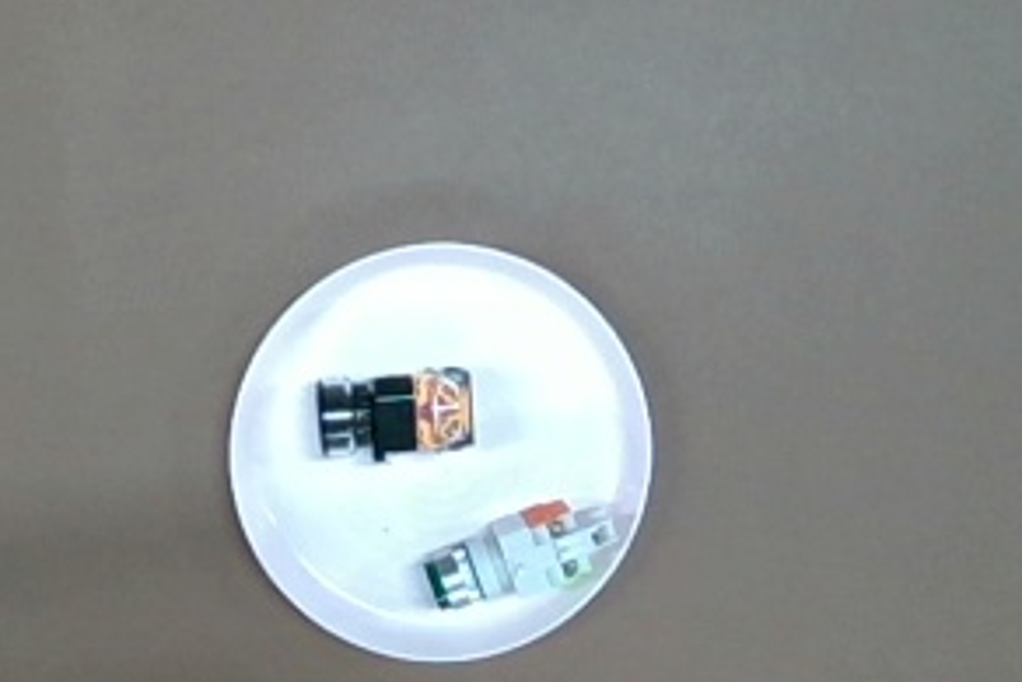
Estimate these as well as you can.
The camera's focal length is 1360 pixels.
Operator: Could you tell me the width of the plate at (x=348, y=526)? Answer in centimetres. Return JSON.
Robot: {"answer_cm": 18.5}
